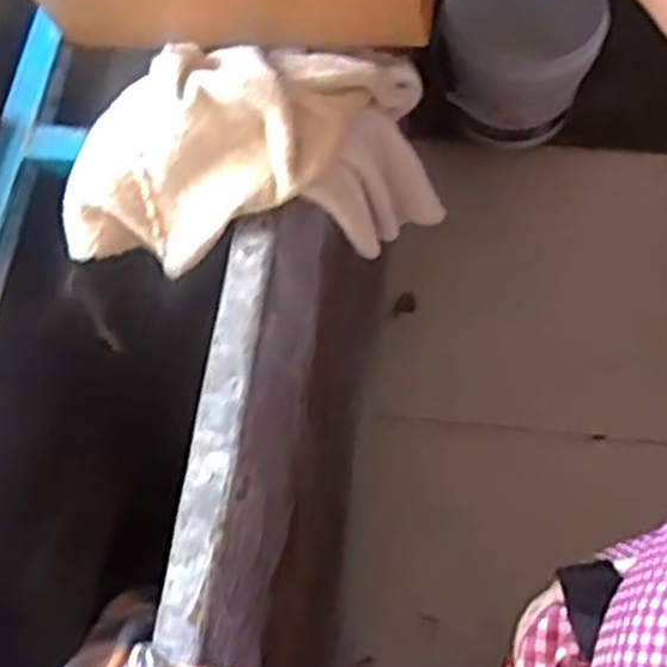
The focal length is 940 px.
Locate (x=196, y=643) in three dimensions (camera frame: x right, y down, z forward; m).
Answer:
(-0.069, 0.156, 0.486)

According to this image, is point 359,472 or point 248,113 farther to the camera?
point 359,472

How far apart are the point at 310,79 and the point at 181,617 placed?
1.006 ft

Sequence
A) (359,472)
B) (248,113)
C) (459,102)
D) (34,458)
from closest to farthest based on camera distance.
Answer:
1. (248,113)
2. (34,458)
3. (359,472)
4. (459,102)

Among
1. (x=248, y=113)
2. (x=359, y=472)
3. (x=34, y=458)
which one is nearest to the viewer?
(x=248, y=113)

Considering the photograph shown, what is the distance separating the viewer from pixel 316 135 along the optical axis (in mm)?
553

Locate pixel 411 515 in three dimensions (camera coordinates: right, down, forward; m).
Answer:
(0.118, 0.275, 1.453)

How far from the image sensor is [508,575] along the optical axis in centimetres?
143.9

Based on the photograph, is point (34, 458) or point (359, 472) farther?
point (359, 472)

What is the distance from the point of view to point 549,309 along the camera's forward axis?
1612mm

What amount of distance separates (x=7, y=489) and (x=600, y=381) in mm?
959

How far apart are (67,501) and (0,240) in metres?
0.45

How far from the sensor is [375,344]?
61.19 inches

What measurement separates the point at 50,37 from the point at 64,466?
0.49 metres

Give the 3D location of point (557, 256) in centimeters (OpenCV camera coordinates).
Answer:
(39.2, -13.5, 164.6)

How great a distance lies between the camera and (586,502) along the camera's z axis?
146.9cm

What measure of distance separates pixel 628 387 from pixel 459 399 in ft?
0.90

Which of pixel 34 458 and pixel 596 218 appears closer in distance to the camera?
pixel 34 458

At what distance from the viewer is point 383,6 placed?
574 mm

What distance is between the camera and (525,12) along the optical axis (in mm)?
1462

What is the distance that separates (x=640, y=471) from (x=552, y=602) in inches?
40.29

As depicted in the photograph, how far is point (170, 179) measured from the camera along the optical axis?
566 millimetres

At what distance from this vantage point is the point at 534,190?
1679 millimetres
